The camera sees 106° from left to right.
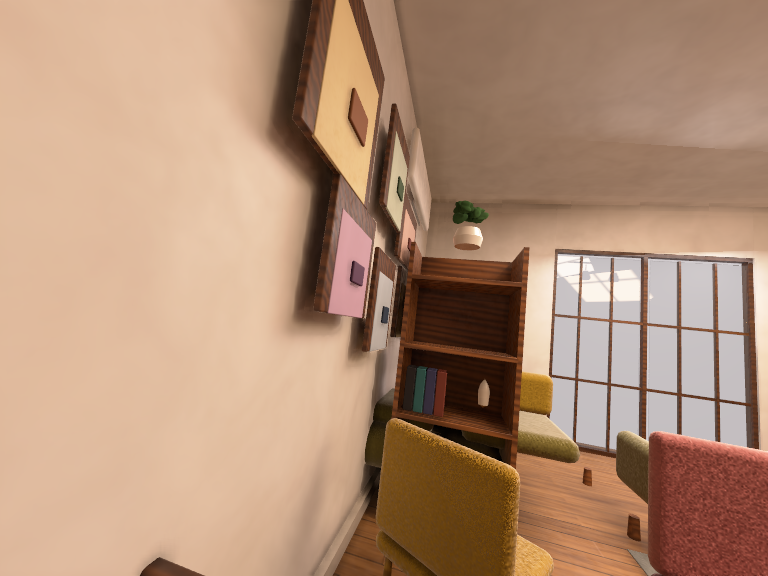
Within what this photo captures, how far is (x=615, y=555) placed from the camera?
1.720 meters

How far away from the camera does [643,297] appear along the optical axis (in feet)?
11.376

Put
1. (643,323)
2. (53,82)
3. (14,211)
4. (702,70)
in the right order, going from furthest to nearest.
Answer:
(643,323)
(702,70)
(53,82)
(14,211)

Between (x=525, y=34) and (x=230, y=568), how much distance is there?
2.754 m

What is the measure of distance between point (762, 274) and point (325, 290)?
4.929m

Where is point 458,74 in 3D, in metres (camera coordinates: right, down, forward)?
(0.531, -1.523, 2.078)

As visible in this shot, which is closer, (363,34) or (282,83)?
(282,83)

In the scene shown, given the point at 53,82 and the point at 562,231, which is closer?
the point at 53,82

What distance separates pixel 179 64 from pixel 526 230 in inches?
159.53

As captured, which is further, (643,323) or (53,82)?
(643,323)

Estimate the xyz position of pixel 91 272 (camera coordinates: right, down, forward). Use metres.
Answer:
(-0.412, -0.022, 0.410)

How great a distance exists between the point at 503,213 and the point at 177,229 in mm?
4076

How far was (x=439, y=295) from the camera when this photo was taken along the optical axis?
7.407 feet

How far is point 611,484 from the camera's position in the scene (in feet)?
8.639

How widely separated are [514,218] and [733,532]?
3.523 metres

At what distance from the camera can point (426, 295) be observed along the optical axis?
7.484 ft

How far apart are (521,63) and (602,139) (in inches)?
46.50

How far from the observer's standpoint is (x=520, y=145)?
2.754 metres

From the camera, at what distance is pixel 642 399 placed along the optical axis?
3.322 m

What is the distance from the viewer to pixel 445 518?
2.828 ft

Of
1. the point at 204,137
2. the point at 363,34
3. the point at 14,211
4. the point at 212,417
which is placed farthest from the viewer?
the point at 363,34

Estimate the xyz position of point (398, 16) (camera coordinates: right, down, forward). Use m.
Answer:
(0.086, -1.619, 1.737)

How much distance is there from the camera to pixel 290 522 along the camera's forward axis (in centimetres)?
102.7
